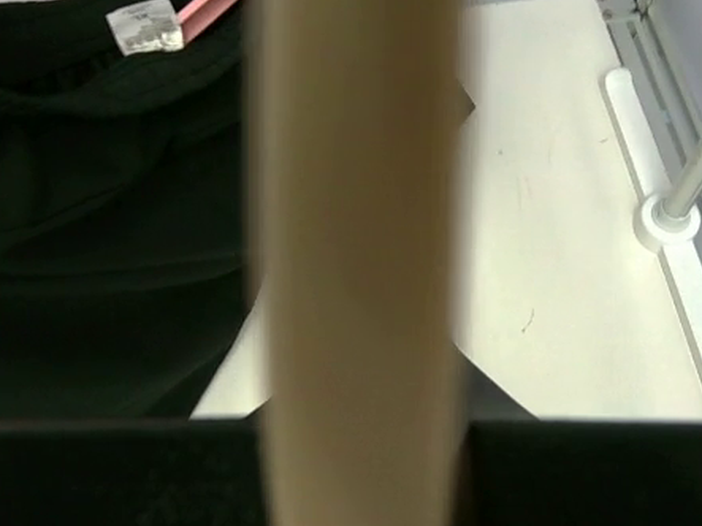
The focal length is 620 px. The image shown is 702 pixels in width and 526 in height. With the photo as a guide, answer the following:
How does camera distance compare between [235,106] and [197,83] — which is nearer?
[197,83]

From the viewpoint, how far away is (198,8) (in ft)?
1.14

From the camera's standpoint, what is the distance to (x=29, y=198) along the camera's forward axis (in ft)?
0.98

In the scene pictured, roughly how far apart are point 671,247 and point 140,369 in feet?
1.57

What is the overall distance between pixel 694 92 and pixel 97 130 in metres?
0.64

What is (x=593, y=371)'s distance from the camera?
55.6 cm

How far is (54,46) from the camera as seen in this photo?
1.055ft

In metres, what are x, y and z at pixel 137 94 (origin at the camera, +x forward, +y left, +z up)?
(0.307, 0.104, 0.082)

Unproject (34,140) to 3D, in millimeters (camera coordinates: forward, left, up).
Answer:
(293, 145, 57)

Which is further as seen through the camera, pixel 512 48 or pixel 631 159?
pixel 512 48

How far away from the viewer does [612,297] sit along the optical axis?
22.80 inches

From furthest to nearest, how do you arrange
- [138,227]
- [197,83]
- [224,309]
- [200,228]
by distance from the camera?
[224,309] → [200,228] → [138,227] → [197,83]

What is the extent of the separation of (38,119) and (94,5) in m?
0.10

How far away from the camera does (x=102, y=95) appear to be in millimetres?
299

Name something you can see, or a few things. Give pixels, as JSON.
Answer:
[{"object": "beige hoop", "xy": [354, 241]}]

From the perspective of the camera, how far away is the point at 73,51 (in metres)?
0.33

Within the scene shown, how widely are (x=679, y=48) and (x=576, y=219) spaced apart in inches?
10.74

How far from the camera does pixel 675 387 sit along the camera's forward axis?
54.0 centimetres
